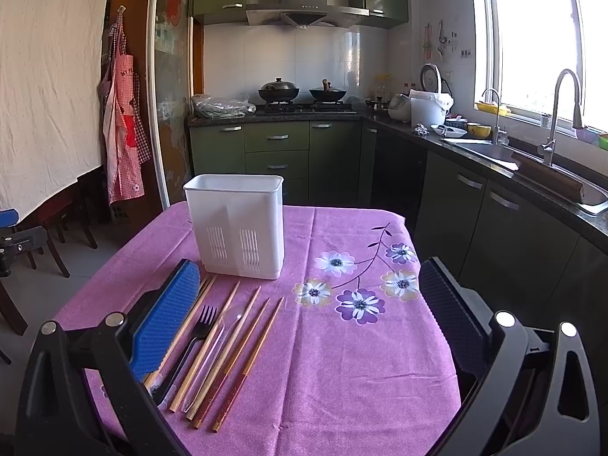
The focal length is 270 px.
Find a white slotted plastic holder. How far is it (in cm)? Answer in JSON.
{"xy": [238, 225], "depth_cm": 37.8}
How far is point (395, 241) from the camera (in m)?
0.517
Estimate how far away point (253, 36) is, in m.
2.082
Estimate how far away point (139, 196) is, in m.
1.241
